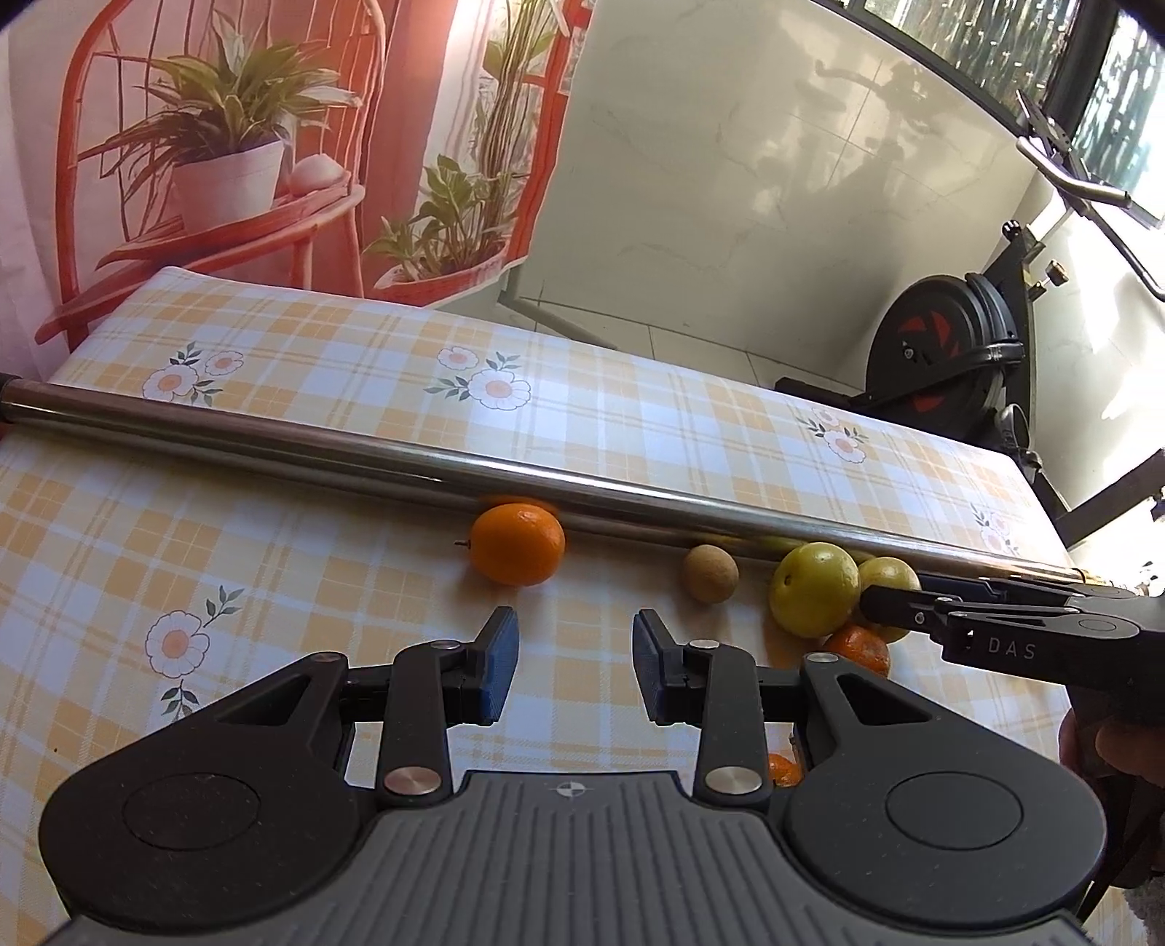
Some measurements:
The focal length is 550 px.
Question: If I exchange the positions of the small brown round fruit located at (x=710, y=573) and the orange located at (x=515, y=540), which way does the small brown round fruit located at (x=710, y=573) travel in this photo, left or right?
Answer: left

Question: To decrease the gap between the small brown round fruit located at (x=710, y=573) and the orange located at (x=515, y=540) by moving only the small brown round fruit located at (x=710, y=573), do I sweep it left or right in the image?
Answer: left

